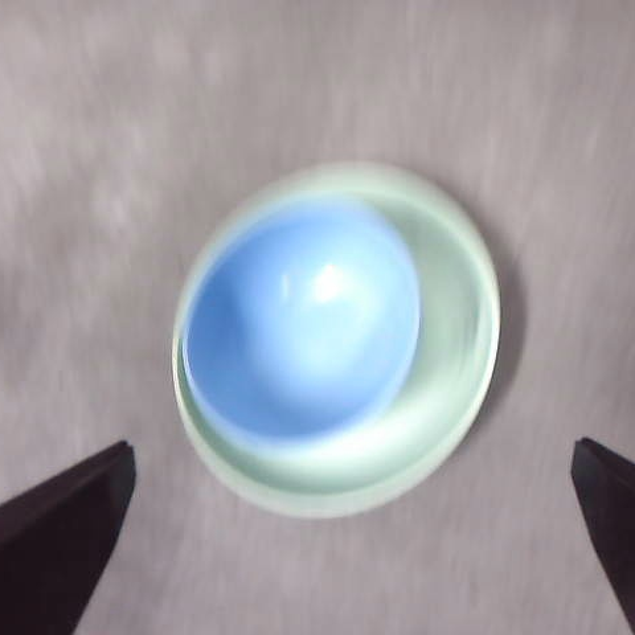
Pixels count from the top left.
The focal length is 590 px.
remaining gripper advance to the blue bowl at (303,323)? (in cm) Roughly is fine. roughly 24 cm
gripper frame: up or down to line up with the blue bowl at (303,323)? down
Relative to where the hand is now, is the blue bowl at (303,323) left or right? left
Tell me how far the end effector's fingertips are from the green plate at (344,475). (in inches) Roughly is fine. roughly 9 in
